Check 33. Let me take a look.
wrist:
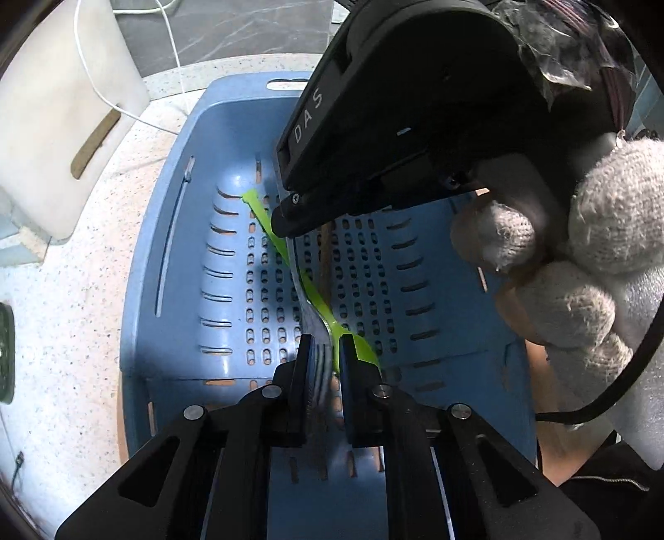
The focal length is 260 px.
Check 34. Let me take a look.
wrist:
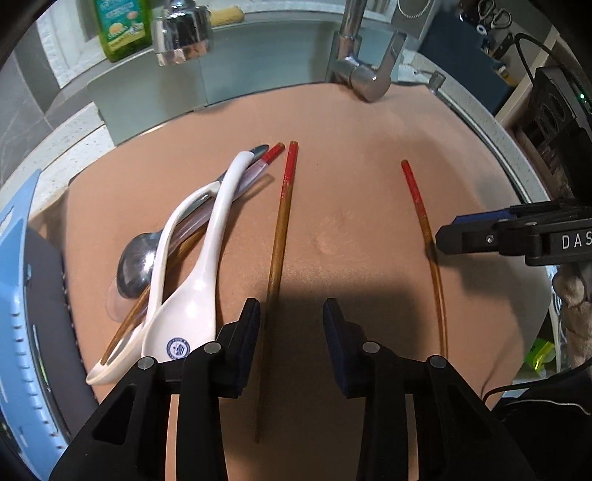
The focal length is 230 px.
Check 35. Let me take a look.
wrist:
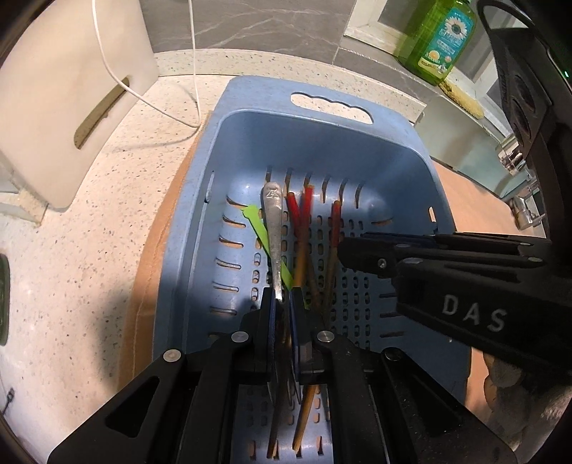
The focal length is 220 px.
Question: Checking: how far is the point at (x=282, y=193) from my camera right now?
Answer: 19.1 centimetres

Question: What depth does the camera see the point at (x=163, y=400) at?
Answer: 4.4 centimetres

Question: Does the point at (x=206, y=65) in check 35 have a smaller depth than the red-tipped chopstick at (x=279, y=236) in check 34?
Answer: nope

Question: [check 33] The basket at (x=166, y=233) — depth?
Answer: 11.0 centimetres

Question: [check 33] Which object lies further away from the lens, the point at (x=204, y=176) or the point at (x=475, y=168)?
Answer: the point at (x=204, y=176)

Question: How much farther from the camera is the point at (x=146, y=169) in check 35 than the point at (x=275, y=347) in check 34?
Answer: 6.5 centimetres

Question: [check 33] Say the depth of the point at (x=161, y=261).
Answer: 10.5 centimetres

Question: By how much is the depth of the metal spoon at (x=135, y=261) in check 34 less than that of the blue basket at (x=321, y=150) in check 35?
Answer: 4.0 centimetres

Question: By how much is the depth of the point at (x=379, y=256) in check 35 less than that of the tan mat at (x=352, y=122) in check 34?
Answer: 10.2 centimetres

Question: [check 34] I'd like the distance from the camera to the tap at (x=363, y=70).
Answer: 19.5 centimetres

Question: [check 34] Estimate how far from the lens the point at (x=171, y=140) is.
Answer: 18.2 centimetres

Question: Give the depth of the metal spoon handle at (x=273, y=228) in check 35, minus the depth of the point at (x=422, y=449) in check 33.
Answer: 12.3 centimetres

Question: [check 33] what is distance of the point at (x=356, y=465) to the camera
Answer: 12.7 centimetres

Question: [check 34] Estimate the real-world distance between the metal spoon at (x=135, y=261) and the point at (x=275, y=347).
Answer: 10.8 centimetres

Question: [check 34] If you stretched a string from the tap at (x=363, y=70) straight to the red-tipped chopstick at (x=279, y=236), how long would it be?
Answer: 22.0 centimetres

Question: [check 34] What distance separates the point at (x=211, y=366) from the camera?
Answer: 6.7 centimetres

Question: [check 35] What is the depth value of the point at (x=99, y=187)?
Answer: 17.3 centimetres

